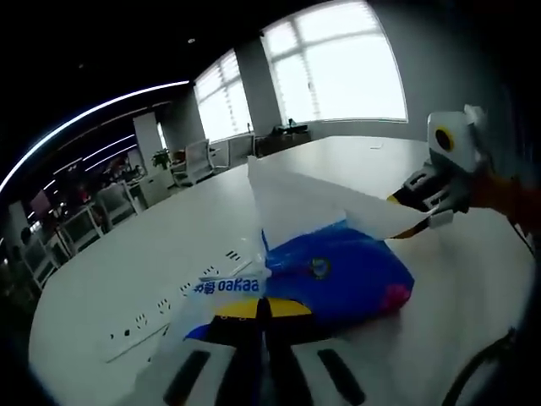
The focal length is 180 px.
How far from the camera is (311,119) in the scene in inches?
82.98

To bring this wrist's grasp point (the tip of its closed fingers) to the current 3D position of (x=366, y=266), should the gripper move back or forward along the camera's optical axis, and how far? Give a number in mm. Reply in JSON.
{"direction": "back", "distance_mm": 24}

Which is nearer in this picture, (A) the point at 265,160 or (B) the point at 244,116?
(A) the point at 265,160

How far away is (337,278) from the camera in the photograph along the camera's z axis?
102mm

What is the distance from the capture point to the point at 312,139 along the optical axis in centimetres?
215.5

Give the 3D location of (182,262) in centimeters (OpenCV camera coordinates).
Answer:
(-14.2, 8.0, 26.6)

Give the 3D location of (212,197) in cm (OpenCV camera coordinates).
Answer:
(-17.1, -5.3, 53.8)

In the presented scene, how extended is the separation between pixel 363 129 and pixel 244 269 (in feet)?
6.774

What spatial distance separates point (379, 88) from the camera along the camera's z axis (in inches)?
49.72

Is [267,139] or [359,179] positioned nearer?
[359,179]

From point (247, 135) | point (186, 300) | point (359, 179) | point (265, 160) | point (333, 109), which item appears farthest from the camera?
point (247, 135)

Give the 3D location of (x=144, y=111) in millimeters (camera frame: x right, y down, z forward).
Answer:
(-3588, -3007, 3596)

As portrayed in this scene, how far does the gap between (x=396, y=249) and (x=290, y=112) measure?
2589mm

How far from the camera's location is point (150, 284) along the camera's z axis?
8.82 inches

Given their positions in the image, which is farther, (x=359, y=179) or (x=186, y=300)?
(x=359, y=179)

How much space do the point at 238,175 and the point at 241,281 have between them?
23.50 inches

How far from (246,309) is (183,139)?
17.707 feet

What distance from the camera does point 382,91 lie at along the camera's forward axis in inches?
49.81

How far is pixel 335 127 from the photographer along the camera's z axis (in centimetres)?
185.9

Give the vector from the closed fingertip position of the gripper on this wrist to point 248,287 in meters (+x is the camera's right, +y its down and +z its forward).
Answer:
(-0.017, 0.025, 0.050)

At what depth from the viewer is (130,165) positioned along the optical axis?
392.4 centimetres

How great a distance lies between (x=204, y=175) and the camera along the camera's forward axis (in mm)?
2369

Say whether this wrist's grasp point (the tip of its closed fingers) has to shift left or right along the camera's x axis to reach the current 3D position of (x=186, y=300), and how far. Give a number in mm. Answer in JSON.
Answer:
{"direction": "left", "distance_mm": 89}

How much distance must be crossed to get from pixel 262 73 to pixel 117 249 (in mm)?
2877

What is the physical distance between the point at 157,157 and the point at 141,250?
124.41 inches

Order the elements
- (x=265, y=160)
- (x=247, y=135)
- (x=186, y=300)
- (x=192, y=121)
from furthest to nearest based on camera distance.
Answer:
(x=192, y=121) → (x=247, y=135) → (x=265, y=160) → (x=186, y=300)

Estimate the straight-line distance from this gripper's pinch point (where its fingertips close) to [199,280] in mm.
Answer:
111
